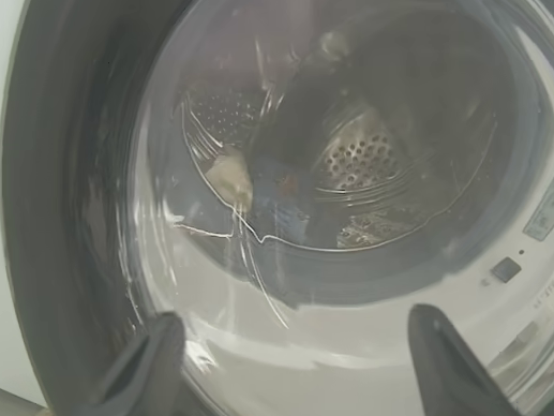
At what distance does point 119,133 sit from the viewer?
39.9 cm

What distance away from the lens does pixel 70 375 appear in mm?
368

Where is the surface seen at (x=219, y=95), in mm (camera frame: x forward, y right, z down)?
(403, -41, -82)

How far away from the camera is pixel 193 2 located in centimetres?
36.2

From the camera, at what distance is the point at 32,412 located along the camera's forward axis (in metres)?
0.588

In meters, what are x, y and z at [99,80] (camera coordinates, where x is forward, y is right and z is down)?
(0.377, -0.121, -0.086)

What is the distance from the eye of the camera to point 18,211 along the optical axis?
1.320 ft

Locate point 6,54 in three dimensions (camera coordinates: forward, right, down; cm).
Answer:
(39.2, -19.0, -10.8)

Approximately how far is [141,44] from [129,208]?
0.382ft

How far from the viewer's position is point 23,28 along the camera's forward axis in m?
0.363

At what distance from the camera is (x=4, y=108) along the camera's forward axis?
393 millimetres

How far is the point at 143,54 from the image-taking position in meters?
0.377

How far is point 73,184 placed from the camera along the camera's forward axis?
0.401m
